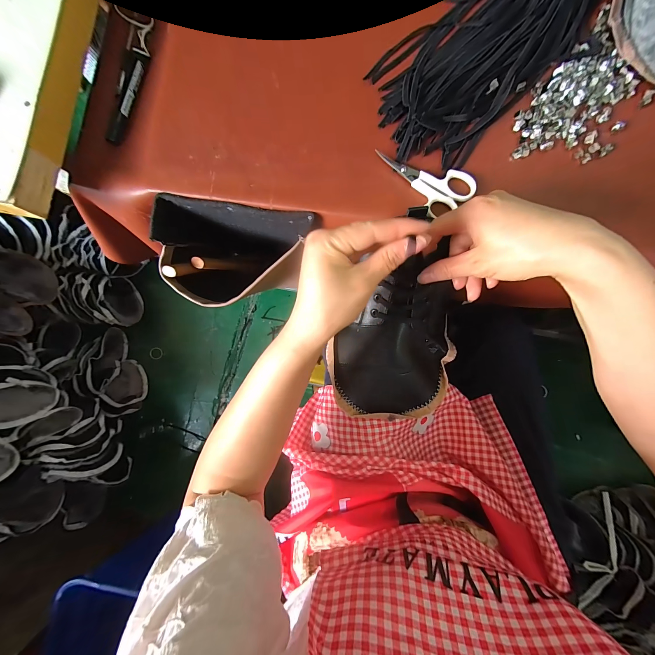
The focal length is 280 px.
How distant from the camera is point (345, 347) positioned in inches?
13.68

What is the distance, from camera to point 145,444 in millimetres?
1047

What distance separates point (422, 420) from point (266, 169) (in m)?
0.38

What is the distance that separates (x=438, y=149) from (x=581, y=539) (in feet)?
3.71

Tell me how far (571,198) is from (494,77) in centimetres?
15.7

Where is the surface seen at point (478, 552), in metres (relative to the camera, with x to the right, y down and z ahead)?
(0.141, 0.210, 0.257)

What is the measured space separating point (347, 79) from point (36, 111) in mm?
364

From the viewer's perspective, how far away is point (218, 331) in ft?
3.45

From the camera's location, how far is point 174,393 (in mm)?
1089

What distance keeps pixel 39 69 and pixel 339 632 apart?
0.63 meters

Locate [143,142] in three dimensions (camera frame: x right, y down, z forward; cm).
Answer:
(-24.2, -24.4, 36.3)

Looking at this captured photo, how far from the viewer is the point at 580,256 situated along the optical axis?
18.4 cm

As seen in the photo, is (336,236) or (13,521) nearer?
(336,236)

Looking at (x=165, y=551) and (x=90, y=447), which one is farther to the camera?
(x=90, y=447)

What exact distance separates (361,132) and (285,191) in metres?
0.11

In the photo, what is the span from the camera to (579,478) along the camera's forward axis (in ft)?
3.05

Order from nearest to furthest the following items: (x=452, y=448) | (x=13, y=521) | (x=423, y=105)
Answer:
(x=423, y=105)
(x=452, y=448)
(x=13, y=521)

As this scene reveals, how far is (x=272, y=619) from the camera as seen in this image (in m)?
0.20

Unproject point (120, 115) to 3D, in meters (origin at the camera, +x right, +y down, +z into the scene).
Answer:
(-0.281, -0.286, 0.372)

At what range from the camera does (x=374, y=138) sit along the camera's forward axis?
1.058ft

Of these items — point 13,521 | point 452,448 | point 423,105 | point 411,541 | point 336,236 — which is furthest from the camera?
point 13,521

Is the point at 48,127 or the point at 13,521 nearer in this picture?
the point at 48,127

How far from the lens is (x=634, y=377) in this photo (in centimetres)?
20.6
